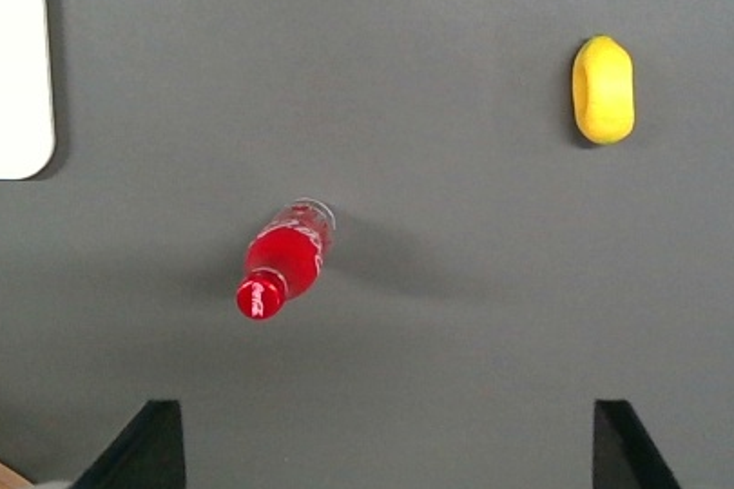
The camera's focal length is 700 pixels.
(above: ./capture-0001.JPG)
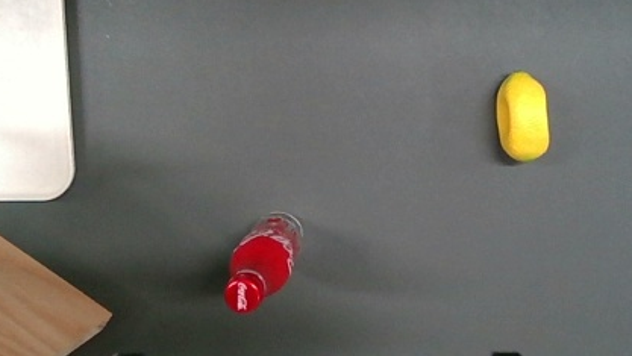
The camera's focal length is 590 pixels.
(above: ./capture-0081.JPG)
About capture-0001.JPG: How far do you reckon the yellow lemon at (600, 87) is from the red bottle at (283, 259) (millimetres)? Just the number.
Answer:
271
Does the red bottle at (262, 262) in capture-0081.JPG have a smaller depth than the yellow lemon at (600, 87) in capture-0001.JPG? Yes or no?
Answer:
Yes.
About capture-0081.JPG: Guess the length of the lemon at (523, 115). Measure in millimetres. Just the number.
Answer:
86
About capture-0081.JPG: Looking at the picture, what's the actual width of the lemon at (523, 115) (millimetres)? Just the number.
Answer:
48
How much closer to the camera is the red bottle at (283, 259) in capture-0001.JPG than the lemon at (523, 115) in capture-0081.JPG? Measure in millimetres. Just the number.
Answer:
83
